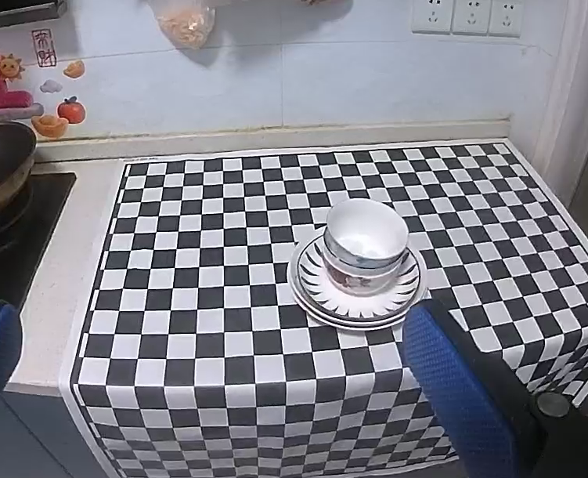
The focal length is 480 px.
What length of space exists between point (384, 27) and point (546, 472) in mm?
836

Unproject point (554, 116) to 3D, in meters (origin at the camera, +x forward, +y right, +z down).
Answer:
(0.835, 0.530, -0.215)

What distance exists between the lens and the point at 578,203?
2.876 feet

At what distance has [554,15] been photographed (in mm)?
775

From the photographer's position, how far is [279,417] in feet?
1.894

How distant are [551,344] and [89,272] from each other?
0.669 meters

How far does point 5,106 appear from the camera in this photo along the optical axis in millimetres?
793

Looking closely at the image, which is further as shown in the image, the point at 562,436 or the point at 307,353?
the point at 307,353

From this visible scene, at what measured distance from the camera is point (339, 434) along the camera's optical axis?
63.4 cm

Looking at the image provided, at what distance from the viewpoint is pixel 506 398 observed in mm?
86

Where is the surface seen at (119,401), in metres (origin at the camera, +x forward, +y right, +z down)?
(0.536, -0.202, 0.205)

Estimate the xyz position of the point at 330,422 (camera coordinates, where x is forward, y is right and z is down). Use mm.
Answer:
(603, 54, 243)

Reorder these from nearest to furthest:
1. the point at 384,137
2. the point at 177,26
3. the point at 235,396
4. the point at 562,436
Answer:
the point at 562,436 → the point at 235,396 → the point at 177,26 → the point at 384,137

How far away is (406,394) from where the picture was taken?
586mm

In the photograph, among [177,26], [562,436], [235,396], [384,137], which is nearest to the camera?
[562,436]

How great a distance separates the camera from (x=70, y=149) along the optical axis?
86.8 cm

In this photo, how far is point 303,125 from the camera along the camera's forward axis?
0.910 meters

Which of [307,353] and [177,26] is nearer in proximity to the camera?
[307,353]

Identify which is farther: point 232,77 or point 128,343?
point 232,77

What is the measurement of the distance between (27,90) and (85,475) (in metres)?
0.764

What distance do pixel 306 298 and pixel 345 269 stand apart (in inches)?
2.46

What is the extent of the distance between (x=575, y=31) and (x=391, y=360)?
65.9 cm

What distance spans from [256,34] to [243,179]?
0.256 meters
